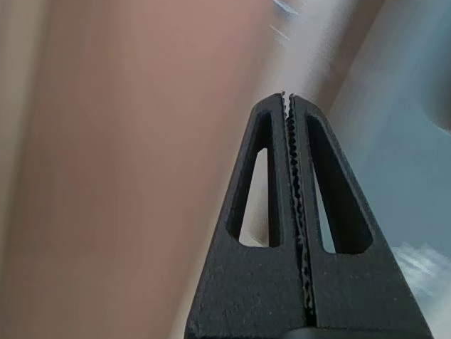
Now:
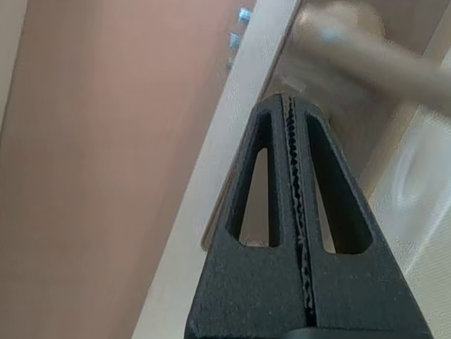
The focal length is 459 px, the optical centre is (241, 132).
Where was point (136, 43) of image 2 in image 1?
[166, 26]
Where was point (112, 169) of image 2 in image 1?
[143, 165]
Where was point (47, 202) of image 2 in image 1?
[73, 202]
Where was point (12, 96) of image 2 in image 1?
[33, 91]
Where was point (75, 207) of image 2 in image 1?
[104, 206]
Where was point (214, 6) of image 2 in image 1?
out of view
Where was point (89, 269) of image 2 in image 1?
[120, 271]
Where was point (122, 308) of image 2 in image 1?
[158, 313]
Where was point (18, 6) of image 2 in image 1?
out of view
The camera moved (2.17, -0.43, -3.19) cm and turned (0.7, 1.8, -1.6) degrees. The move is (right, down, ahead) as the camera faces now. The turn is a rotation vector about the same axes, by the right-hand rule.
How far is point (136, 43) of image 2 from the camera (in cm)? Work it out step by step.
In image 1: (166, 26)
Lens distortion: small
With the camera's turn undone = (166, 26) rotated by (-0.7, -1.8, 1.6) degrees = (154, 29)
Disparity in x = 154 - 136 = 18 px
Pixels from centre = 154 - 241 = -87 px
Depth = (focal length * move right - pixels from centre * move ahead) / disparity = (459 * 2.17 - (-87) * (-3.19)) / 18 = (996.03 - 277.53) / 18 = 718.5 / 18 = 39.9 cm
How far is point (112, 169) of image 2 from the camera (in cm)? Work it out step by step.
In image 1: (143, 165)
Lens distortion: small
With the camera's turn undone = (143, 165) rotated by (-0.7, -1.8, 1.6) degrees = (127, 168)
Disparity in x = 127 - 112 = 15 px
Pixels from centre = 127 - 241 = -114 px
Depth = (focal length * move right - pixels from centre * move ahead) / disparity = (459 * 2.17 - (-114) * (-3.19)) / 15 = (996.03 - 363.66) / 15 = 632.37 / 15 = 42.2 cm
